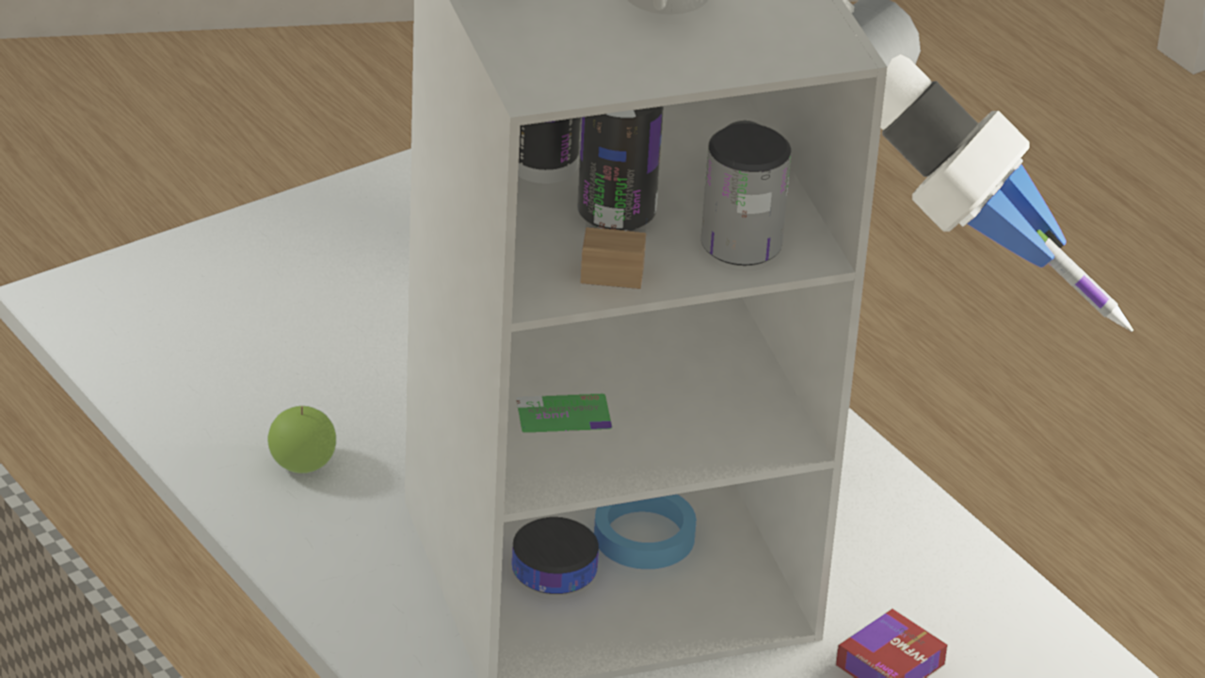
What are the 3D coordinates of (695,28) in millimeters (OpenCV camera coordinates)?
(81, -271, 3181)

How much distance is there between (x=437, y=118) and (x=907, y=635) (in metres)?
0.69

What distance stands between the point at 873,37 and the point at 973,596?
22.19 inches

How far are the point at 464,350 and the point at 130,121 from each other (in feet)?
8.62

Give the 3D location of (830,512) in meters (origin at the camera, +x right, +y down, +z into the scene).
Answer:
(0.216, 0.164, 3.446)

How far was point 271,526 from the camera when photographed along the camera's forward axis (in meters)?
3.64

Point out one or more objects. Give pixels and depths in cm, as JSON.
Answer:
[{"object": "marker", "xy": [1084, 283], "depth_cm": 357.0}, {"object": "card", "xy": [563, 412], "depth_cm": 344.4}]

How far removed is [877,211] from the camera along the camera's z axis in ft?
18.90

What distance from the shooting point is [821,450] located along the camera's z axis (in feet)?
11.22

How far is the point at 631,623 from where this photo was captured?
3539 millimetres

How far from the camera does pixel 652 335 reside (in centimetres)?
354.9

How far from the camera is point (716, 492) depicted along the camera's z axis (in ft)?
12.16

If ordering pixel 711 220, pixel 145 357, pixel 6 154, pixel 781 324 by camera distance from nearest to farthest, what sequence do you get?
pixel 711 220 → pixel 781 324 → pixel 145 357 → pixel 6 154

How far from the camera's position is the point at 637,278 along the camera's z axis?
10.601 ft

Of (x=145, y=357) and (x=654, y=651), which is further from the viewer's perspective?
(x=145, y=357)

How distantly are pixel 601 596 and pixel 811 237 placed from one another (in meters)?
0.47

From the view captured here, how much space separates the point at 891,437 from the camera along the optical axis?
208.76 inches

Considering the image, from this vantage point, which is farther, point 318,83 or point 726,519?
point 318,83
